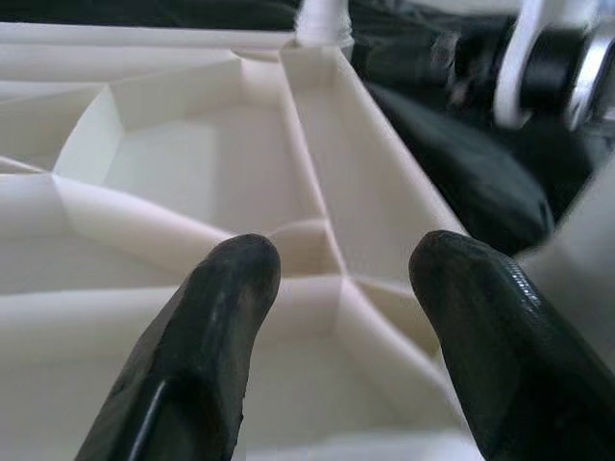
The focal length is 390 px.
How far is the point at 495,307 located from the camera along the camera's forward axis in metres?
0.066

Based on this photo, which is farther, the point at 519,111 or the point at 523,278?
the point at 519,111

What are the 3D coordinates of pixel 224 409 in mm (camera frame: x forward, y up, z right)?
(61, -29, -13)

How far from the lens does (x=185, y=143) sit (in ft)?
0.776

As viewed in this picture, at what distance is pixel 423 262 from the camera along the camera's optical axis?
0.312ft

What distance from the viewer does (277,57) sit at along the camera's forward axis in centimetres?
27.9

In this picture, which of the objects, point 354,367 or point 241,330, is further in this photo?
point 354,367

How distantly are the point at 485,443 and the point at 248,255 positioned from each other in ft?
0.182

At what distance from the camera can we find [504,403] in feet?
0.199

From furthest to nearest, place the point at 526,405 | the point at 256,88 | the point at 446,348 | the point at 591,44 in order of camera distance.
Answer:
the point at 256,88 → the point at 591,44 → the point at 446,348 → the point at 526,405

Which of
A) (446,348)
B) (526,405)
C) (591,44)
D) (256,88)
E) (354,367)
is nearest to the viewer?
(526,405)

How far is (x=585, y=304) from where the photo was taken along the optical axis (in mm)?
67

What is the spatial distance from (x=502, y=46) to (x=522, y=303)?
8.08 inches

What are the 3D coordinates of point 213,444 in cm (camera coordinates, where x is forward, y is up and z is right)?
(6.1, -3.4, -1.5)

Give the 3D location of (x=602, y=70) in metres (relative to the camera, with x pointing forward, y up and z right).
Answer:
(0.196, 0.081, 0.150)

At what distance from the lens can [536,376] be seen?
56mm

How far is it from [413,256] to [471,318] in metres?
0.033

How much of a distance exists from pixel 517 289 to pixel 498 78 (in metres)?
0.193

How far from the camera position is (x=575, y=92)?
0.203 meters

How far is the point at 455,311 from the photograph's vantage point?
2.99 inches

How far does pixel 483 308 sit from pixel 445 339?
0.050ft
